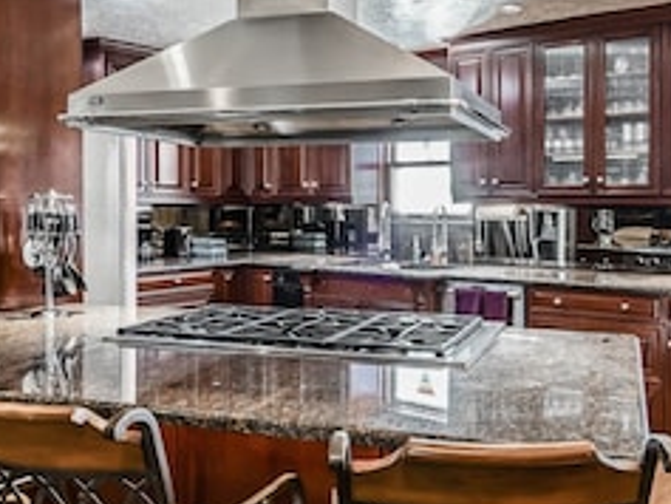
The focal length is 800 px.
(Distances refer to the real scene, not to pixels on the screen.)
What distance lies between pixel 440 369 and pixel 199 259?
444 centimetres

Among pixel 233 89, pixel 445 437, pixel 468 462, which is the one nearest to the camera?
pixel 468 462

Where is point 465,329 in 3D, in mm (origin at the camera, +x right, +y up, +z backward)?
(421, -242, -2521)

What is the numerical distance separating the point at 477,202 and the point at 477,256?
0.46 metres

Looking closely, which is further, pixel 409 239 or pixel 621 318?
pixel 409 239

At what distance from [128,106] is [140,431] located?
1.56 meters

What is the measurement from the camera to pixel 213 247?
255 inches

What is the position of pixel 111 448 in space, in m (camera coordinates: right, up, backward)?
(-0.34, -0.30, -1.28)

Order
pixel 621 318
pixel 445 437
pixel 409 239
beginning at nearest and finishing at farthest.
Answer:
1. pixel 445 437
2. pixel 621 318
3. pixel 409 239

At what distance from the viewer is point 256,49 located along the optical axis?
8.28 ft

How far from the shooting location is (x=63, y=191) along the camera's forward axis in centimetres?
354

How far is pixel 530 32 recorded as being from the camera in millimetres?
4918

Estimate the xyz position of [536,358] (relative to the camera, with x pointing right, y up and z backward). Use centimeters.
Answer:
(57, -29, -221)

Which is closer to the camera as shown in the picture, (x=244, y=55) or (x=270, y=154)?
(x=244, y=55)

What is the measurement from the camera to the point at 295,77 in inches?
94.2

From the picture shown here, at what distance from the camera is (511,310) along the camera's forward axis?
4644 millimetres

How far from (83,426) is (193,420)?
483 millimetres

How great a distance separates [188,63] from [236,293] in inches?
151

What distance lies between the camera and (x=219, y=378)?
6.71 ft

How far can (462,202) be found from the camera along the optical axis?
5.53 meters

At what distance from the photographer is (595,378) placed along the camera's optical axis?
1.97 metres

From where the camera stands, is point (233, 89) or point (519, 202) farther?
point (519, 202)

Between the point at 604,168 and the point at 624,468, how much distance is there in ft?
12.6
